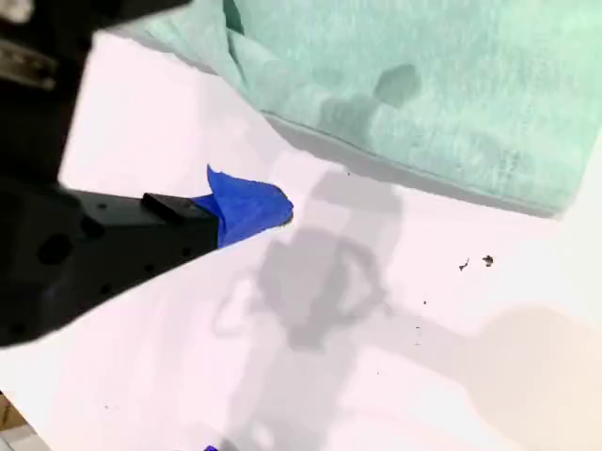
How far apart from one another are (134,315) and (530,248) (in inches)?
8.20

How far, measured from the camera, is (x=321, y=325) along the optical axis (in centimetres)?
14.9

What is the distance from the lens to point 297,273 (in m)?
0.158

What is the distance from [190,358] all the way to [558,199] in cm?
17.4

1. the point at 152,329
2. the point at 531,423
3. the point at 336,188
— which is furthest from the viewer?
the point at 152,329

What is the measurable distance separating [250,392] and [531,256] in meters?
0.126

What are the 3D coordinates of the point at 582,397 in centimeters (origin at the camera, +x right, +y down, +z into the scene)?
(7.5, 4.5, 9.9)

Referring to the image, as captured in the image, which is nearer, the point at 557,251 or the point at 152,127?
the point at 557,251

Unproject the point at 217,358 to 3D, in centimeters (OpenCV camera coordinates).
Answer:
(-4.2, 6.2, 17.9)

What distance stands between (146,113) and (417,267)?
0.189 metres

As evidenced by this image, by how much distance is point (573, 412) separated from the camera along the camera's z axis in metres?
0.100

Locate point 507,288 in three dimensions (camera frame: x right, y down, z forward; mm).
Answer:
(62, 18, 112)

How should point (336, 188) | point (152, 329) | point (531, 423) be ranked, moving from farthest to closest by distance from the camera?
point (152, 329)
point (336, 188)
point (531, 423)

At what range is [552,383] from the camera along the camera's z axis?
0.103 metres

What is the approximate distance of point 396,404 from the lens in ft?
0.418

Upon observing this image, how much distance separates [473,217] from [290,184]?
0.078 meters

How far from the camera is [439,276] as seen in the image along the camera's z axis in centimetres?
12.4

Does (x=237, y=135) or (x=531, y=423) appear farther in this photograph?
(x=237, y=135)

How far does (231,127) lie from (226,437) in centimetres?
15.1

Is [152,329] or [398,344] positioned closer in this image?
[398,344]

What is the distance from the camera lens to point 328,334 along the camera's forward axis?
0.146 metres

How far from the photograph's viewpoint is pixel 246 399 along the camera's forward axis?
167 mm

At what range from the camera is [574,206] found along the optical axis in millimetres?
105
